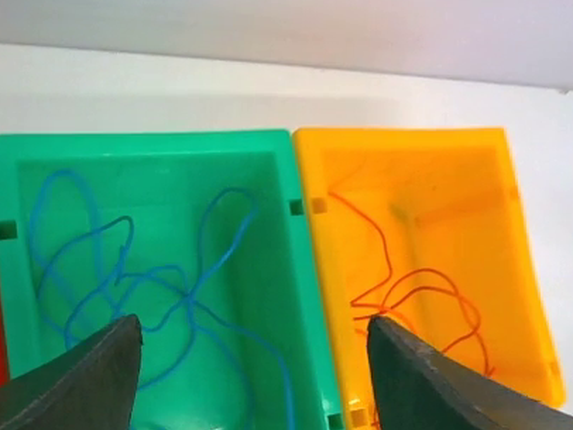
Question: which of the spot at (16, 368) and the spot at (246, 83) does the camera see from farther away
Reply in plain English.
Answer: I think the spot at (246, 83).

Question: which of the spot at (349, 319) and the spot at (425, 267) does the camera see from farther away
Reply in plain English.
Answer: I think the spot at (425, 267).

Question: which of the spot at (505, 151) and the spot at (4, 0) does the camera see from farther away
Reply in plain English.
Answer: I think the spot at (505, 151).

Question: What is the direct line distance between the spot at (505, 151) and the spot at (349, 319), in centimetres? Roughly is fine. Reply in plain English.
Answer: My estimate is 13 cm.

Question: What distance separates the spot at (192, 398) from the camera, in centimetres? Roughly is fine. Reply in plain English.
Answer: Roughly 27 cm.

